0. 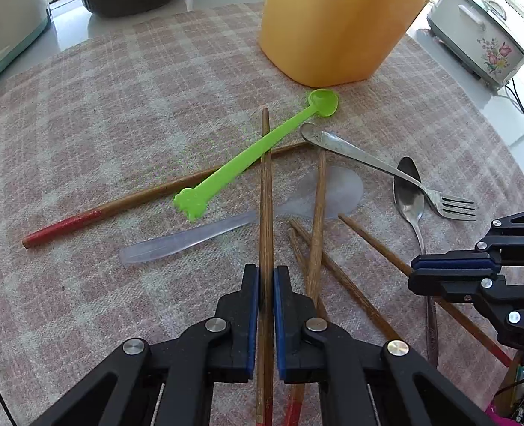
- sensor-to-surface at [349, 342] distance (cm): 7
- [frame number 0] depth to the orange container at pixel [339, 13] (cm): 14
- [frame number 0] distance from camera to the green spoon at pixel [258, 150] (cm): 15
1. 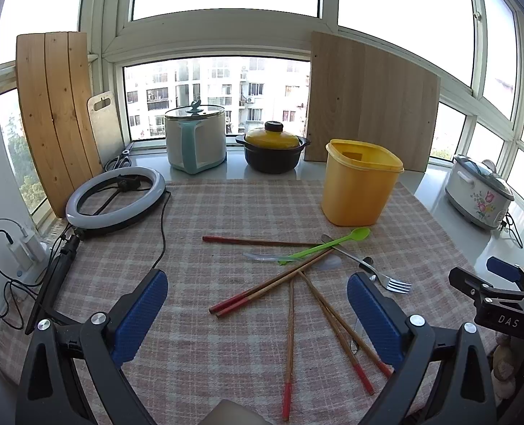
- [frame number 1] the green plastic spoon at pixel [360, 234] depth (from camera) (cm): 37
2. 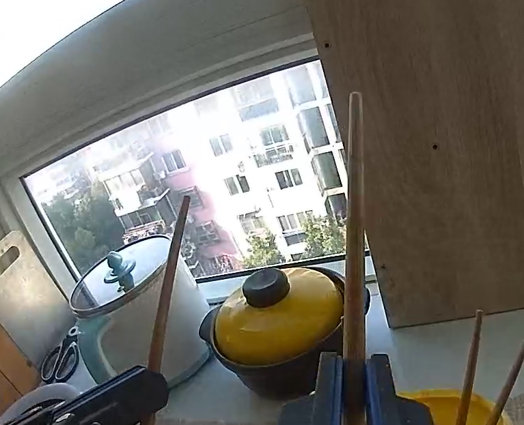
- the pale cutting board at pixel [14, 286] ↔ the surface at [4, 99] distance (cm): 32
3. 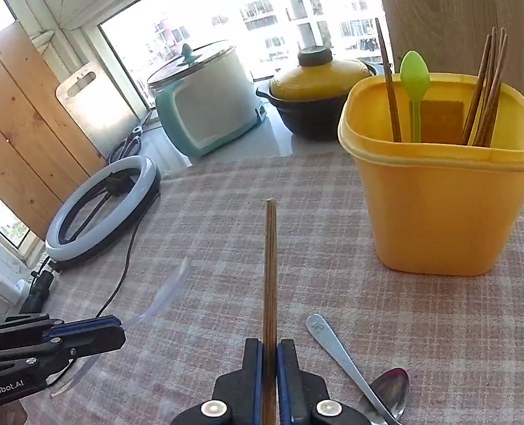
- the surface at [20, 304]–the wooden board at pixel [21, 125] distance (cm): 35
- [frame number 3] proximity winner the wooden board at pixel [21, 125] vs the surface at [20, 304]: surface at [20, 304]
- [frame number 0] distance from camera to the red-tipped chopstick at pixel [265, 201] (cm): 15
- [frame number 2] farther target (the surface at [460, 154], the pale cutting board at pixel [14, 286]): pale cutting board at pixel [14, 286]
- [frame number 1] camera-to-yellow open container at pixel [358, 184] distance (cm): 35
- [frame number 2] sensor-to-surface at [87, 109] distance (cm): 53
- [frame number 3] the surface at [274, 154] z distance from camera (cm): 46
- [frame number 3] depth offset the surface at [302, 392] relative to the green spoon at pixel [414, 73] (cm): -14
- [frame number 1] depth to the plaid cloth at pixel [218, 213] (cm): 42
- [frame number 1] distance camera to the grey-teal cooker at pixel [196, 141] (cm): 49
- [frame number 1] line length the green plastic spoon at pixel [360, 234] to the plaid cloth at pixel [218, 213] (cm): 27
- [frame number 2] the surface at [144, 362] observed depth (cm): 48
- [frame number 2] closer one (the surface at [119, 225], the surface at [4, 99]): surface at [4, 99]
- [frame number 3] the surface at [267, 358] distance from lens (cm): 11
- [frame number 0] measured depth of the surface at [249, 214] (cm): 16
